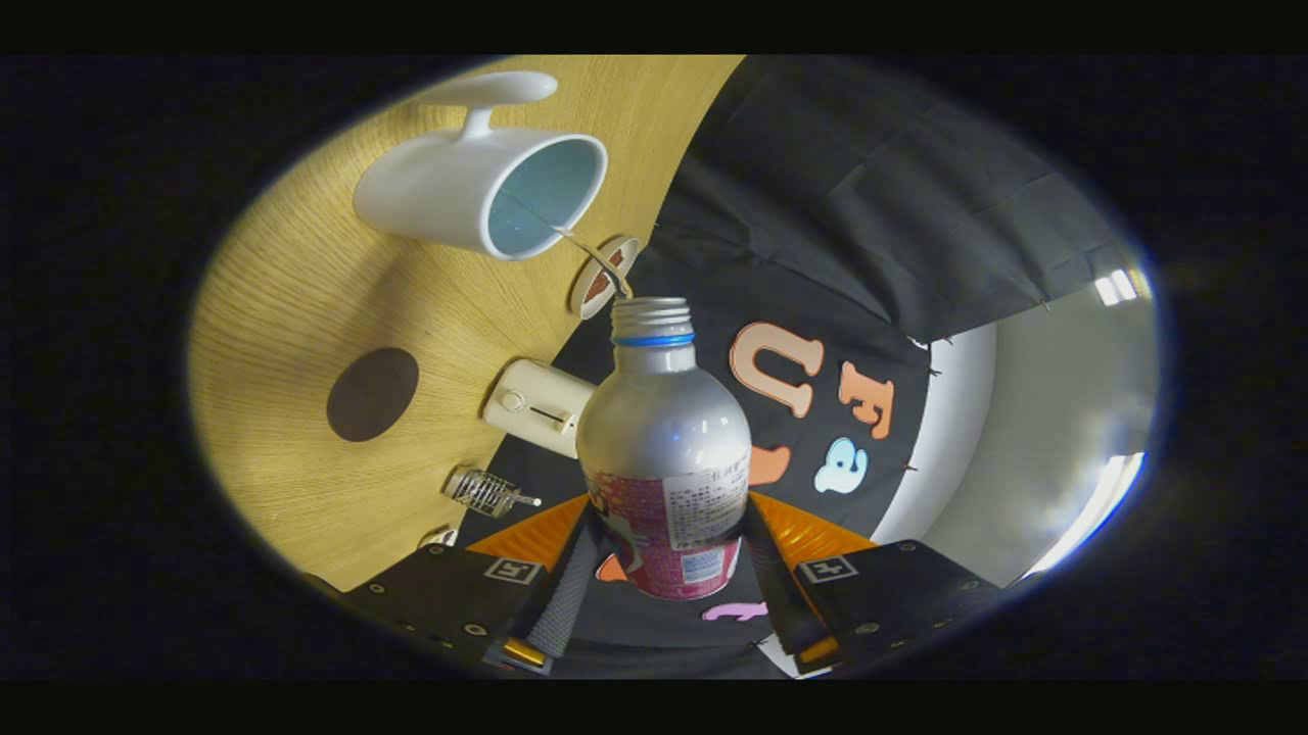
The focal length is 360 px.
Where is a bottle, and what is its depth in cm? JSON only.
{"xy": [665, 442], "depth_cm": 9.8}
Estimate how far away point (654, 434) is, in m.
0.099
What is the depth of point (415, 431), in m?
0.268
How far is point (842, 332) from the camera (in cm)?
109.8
